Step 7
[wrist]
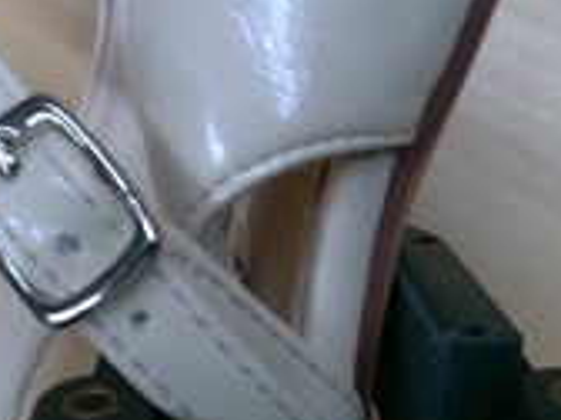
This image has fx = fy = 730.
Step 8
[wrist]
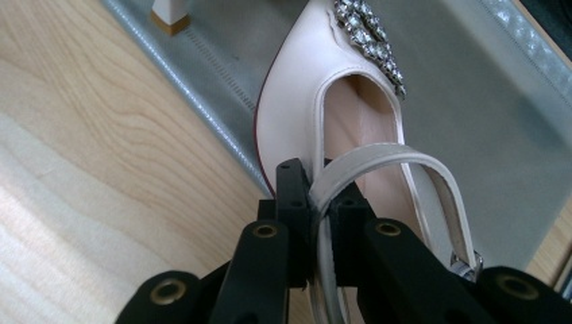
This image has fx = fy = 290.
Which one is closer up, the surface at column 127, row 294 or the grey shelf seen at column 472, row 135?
The surface at column 127, row 294
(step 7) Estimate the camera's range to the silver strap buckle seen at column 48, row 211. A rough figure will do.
Around 73 millimetres
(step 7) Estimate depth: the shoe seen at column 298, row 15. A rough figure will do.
Around 76 millimetres
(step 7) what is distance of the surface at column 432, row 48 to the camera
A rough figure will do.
Around 77 millimetres
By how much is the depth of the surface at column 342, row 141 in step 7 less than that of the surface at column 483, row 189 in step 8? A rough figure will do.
126 millimetres
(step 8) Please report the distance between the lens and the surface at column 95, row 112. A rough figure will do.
Around 149 millimetres
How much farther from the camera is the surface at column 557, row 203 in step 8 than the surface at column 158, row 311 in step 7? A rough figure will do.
144 millimetres
